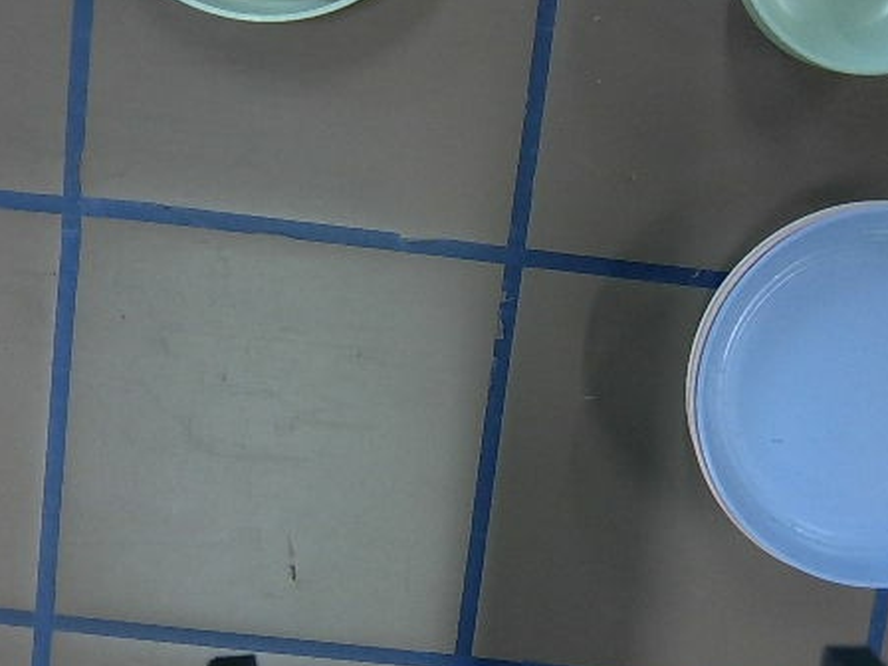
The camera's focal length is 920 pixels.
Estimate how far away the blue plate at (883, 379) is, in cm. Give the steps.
Real size ≈ 21.0 cm
Edges: (881, 203), (881, 585)
Size in the image = 585 - 203 = 382 px
Depth = focal length · real size / size in the image = 920 · 21.0 / 382 = 50.6 cm
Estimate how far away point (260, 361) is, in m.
0.514
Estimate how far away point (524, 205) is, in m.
0.507
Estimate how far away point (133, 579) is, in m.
0.528
